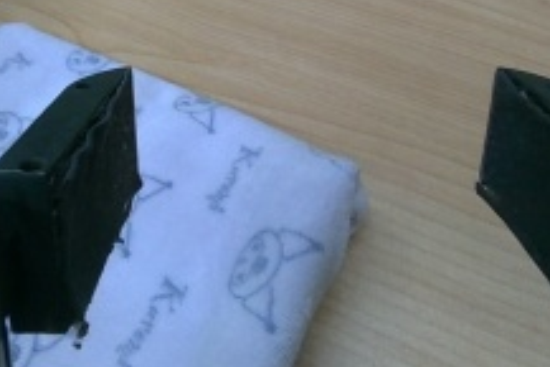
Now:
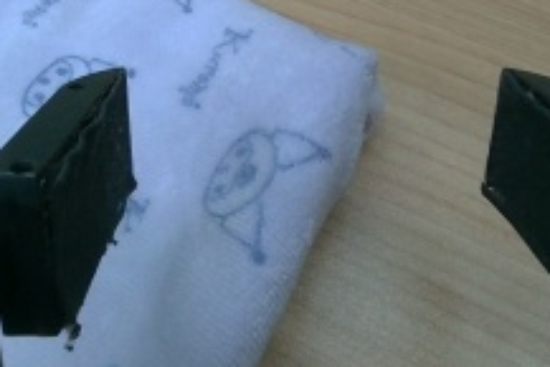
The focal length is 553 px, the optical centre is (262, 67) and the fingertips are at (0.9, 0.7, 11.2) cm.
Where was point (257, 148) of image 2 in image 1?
[268, 243]
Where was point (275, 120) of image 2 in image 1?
[280, 221]
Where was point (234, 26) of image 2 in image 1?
[248, 144]
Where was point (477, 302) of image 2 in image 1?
[450, 363]
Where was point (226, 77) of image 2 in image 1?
[243, 186]
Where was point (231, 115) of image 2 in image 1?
[248, 217]
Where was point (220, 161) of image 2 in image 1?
[240, 254]
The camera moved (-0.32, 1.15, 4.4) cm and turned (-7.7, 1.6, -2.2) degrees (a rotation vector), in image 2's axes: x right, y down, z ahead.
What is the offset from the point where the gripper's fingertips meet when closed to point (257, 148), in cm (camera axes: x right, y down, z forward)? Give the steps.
Match in image 1: (268, 243)
Lens distortion: small, but there's too little parallax to triangulate reliably
Depth by eye ≈ 11.9 cm
Right of the camera = (x - centre x) · depth / focal length = (257 - 262) · 11.9 / 553 = -0.1 cm
Down from the camera = (y - centre y) · depth / focal length = (148 - 67) · 11.9 / 553 = 1.7 cm
Offset = (right, down, depth) - fingertips = (-0.1, 1.7, 11.9) - (0.9, 0.7, 11.2) = (-1.0, 1.0, 0.7) cm
Would closing now pinch that exact spot? maybe
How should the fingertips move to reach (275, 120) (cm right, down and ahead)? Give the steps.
Match in image 1: (280, 221)
Lens distortion: small
Without the rotation = (280, 221) rotated by (7.7, -1.6, 2.2) degrees = (260, 144)
Disparity in y = 144 - 120 = 24 px
Pixels from centre = 144 - 67 = 77 px
Depth = (focal length · move down - pixels from centre · move ahead) / disparity = (553 · 1.15 - 77 · 4.4) / 24 = (635.95 - 338.8) / 24 = 297.15 / 24 = 12.4 cm
Right of the camera = (x - centre x) · depth / focal length = (275 - 262) · 12.4 / 553 = 0.3 cm
Down from the camera = (y - centre y) · depth / focal length = (120 - 67) · 12.4 / 553 = 1.2 cm
Offset = (right, down, depth) - fingertips = (0.3, 1.2, 12.4) - (0.9, 0.7, 11.2) = (-0.6, 0.5, 1.2) cm
Would closing now pinch that exact spot? maybe
